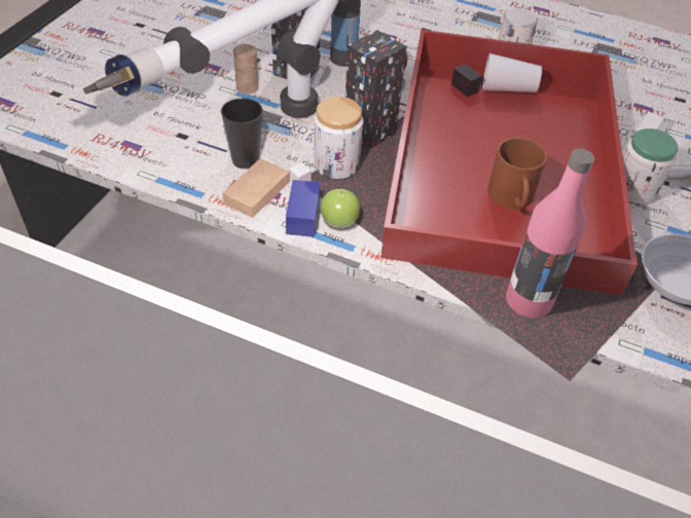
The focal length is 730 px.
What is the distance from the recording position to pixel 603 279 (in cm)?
117.1

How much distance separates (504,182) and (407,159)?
0.662 feet

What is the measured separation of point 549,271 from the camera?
3.508 feet

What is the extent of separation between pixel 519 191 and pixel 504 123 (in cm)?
25.0

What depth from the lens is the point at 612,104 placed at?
4.642ft

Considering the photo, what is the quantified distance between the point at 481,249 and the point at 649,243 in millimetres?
291

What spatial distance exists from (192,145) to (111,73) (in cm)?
23.3

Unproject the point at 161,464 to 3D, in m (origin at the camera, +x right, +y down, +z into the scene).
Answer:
(-0.309, 0.345, 1.238)

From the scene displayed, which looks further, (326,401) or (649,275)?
(649,275)

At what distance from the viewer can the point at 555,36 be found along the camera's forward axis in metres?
1.712

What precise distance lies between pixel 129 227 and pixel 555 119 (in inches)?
61.81

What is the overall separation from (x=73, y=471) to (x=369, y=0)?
1251 mm

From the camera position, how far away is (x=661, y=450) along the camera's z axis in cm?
204.5

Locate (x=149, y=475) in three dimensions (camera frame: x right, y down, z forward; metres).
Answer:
(-0.347, 0.384, 1.305)

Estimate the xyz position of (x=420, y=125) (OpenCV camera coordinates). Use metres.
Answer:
(0.149, -0.265, 1.458)

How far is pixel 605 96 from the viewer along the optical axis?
1474 mm

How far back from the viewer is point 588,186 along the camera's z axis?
1.361 meters

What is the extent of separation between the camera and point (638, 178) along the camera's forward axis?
51.07 inches

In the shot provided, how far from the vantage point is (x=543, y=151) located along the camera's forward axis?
1276mm
